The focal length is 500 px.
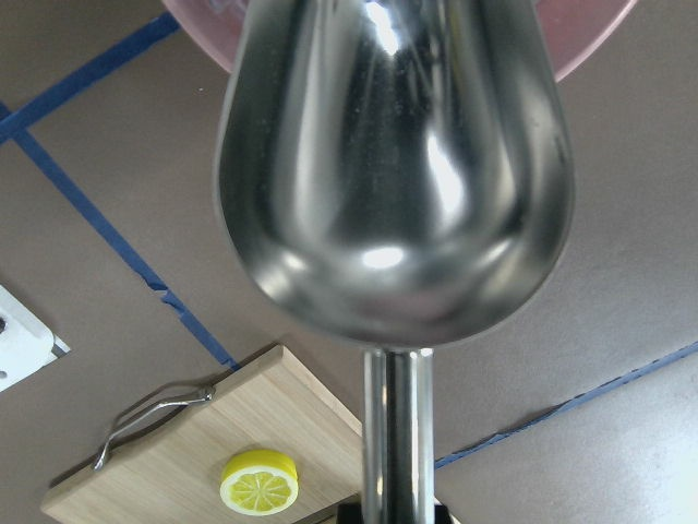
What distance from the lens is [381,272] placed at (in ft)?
0.349

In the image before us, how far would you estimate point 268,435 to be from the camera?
15.08 inches

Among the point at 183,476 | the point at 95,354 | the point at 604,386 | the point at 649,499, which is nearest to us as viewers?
the point at 95,354

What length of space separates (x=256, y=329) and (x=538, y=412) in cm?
25.1

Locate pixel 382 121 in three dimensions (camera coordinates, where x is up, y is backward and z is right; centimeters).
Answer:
(2.8, -10.3, 0.7)

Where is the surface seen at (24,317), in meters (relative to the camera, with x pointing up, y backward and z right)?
(-0.036, -0.322, -0.209)

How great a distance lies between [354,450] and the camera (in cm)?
40.4

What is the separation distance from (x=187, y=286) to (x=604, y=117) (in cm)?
28.5

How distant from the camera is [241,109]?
0.115 metres

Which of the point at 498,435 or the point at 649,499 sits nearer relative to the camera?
the point at 498,435

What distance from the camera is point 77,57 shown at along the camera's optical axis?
0.857ft

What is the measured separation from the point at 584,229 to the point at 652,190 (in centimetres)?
5.0

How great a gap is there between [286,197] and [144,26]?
0.674 ft

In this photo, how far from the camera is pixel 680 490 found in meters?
0.508

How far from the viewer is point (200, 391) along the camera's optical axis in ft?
1.209

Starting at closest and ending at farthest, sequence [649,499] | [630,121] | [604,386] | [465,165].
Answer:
[465,165] < [630,121] < [604,386] < [649,499]

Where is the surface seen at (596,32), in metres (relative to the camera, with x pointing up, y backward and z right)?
(0.089, -0.196, 0.096)

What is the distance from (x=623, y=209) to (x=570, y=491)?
29.9cm

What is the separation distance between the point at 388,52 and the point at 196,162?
216 mm

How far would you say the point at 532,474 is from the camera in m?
0.468

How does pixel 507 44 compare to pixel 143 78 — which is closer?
pixel 507 44

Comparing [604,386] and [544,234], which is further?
[604,386]

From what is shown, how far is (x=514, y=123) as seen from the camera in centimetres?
11.1
